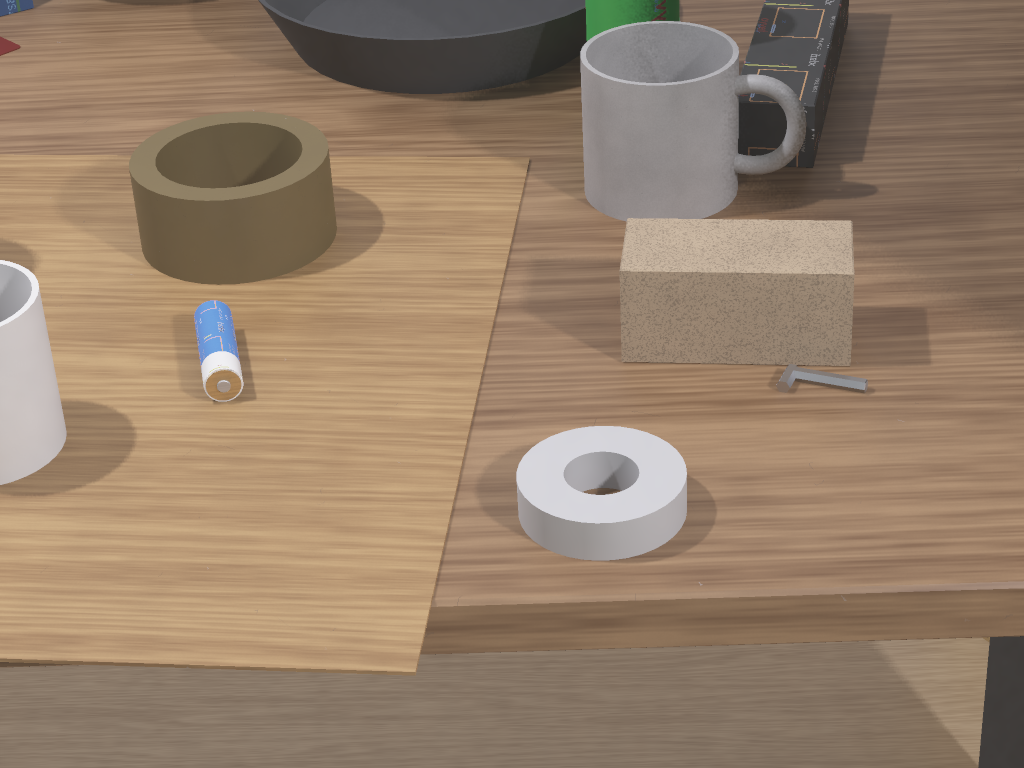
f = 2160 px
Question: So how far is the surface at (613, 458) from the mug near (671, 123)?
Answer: Straight line: 24.5cm.

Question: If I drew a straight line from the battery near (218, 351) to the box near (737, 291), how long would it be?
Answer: ~24.2cm

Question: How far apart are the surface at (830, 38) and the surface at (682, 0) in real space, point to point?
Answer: 17.9cm or so.

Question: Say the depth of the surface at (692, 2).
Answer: Roughly 138.3cm from the viewpoint.

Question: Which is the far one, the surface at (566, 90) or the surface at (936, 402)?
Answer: The surface at (566, 90), it's more distant.

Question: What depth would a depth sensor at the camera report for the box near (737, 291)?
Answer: 99.0cm.

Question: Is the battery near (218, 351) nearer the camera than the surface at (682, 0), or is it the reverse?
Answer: That would be the battery near (218, 351).

